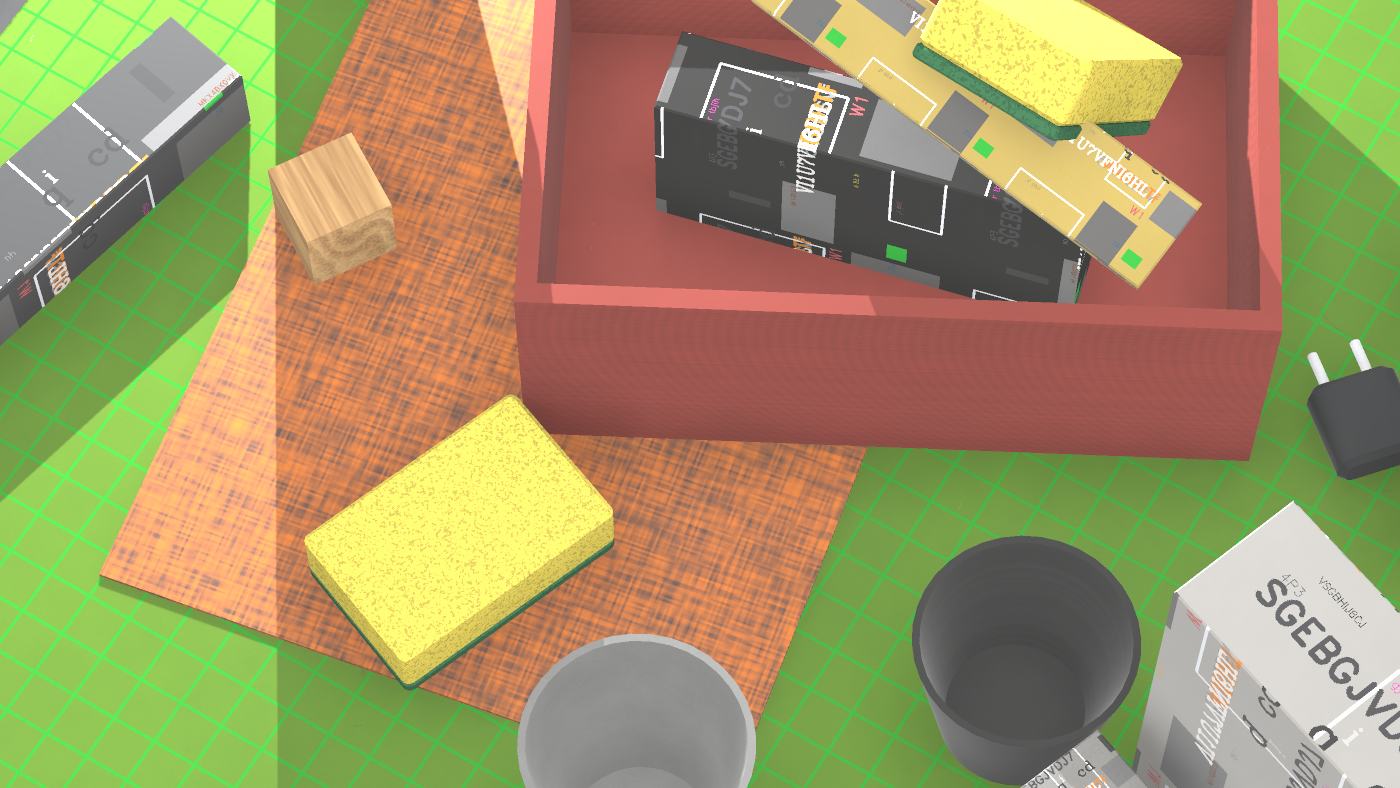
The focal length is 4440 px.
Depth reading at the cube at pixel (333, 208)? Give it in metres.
Roughly 1.85 m from the viewpoint.
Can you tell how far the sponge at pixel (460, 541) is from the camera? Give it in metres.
The depth is 1.79 m.
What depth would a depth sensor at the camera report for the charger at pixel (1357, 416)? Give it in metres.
Close to 1.83 m.
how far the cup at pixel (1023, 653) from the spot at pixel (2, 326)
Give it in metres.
The distance is about 0.45 m.
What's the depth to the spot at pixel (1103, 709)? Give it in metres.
1.74 m or so.
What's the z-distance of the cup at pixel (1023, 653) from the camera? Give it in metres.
I'd say 1.80 m.
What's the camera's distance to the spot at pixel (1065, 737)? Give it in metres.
Maybe 1.71 m.
